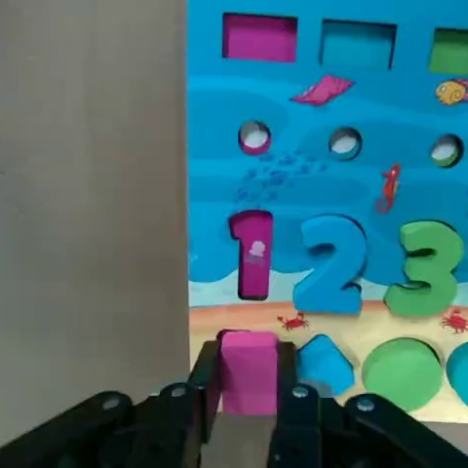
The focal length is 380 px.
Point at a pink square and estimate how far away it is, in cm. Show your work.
Position in the image: (253, 36)
Endpoints: (223, 36), (295, 40)
Apparent size = sqrt((295 - 223)^2 + (40 - 36)^2) = 72 px
Real size ≈ 2.4 cm
Depth = focal length * real size / apparent size = 380 * 2.4 / 72 = 12.7 cm
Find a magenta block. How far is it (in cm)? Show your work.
Position in the image: (248, 351)
Endpoints: (249, 331), (249, 414)
Apparent size = 414 - 331 = 83 px
Real size ≈ 3.2 cm
Depth = focal length * real size / apparent size = 380 * 3.2 / 83 = 14.7 cm
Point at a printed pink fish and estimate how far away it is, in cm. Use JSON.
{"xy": [331, 87], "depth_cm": 12.9}
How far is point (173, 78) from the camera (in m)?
0.135
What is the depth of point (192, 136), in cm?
13.4
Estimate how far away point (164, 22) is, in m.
0.130
